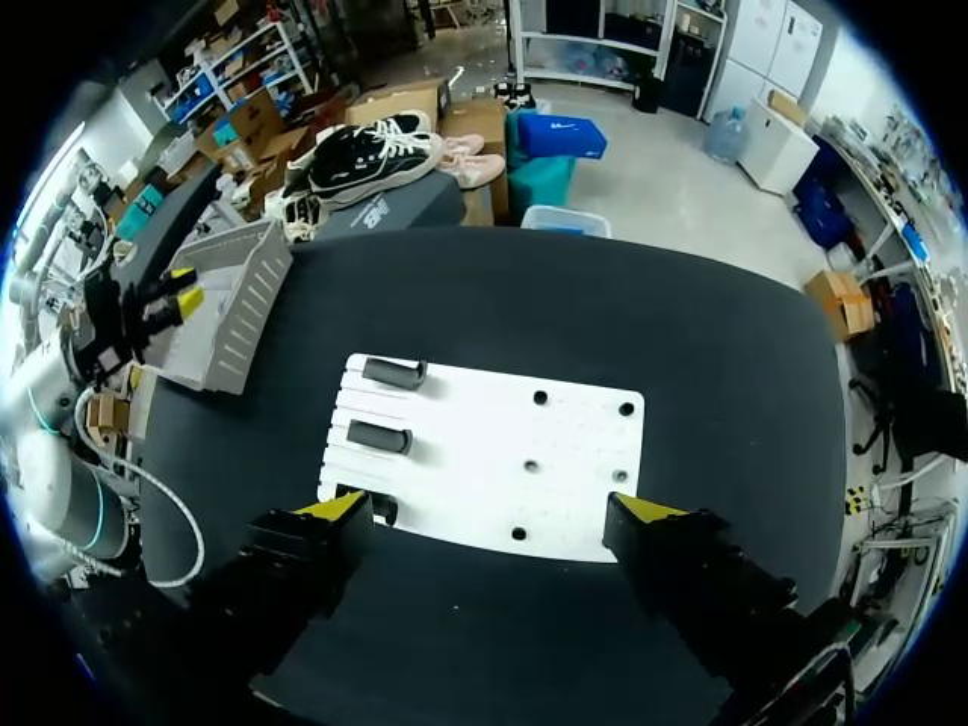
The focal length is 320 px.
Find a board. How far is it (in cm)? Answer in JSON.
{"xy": [499, 454], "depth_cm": 27.3}
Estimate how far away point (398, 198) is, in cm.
56.7
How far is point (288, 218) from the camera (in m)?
0.62
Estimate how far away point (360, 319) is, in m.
0.34
